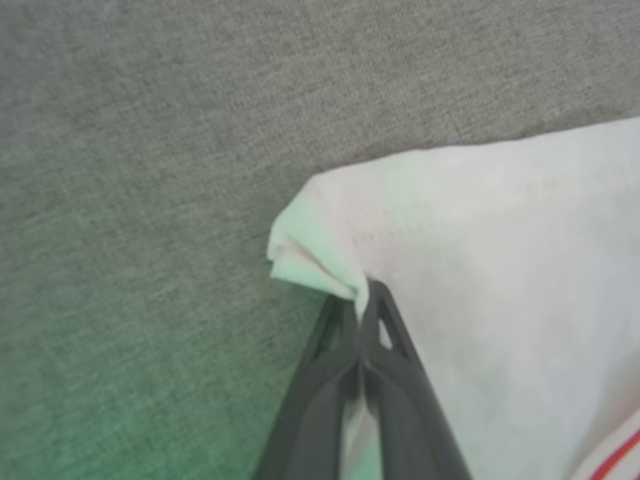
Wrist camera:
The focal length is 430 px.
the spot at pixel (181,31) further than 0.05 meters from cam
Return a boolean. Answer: True
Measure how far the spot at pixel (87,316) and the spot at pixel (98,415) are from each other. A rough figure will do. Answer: 0.02 meters
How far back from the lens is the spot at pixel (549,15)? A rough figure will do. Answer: 0.12 meters
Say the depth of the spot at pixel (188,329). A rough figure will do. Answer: 0.09 meters
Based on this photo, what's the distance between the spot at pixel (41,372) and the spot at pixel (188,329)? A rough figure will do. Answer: 0.03 meters
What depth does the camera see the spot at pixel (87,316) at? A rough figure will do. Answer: 0.08 meters
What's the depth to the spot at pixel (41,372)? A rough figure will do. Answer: 0.08 meters
